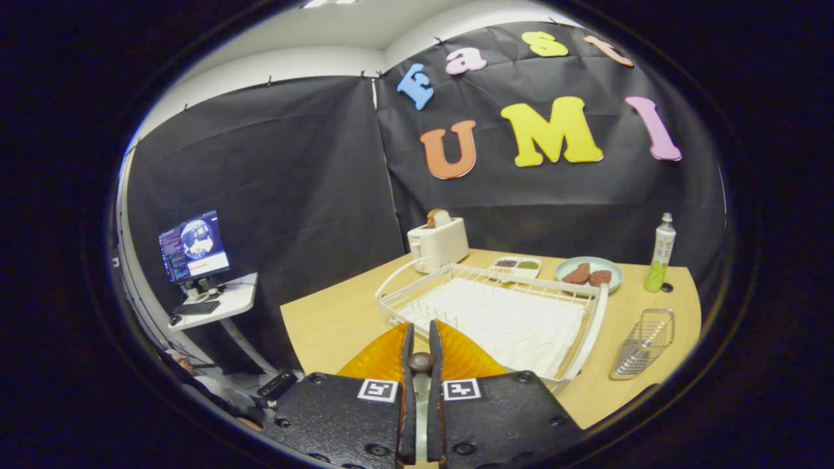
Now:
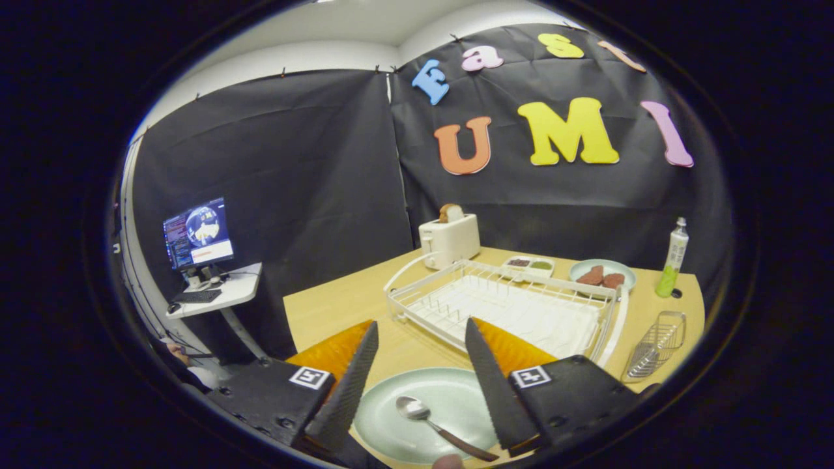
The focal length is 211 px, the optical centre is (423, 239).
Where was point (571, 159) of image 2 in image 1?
[554, 159]
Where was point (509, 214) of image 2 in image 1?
[496, 216]
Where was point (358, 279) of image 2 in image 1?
[351, 286]
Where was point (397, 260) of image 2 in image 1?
[388, 266]
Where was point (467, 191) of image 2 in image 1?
[454, 195]
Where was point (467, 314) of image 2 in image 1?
[450, 316]
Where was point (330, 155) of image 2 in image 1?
[318, 164]
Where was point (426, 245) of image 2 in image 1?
[415, 250]
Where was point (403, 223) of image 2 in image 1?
[393, 229]
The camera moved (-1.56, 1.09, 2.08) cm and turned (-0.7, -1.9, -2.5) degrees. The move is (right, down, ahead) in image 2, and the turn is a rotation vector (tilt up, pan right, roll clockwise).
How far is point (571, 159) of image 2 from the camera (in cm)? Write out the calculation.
Match in image 1: (554, 159)
Lens distortion: too large to triangulate
Estimated depth ≈ 56.9 cm
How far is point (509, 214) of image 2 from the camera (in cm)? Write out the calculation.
Match in image 1: (496, 216)
Lens distortion: small
Without the rotation = (496, 216) rotated by (0.7, 1.9, 2.5) degrees = (505, 216)
Parallax in x = 505 - 509 = -4 px, too small to triangulate
Estimated depth ≈ 83.2 cm
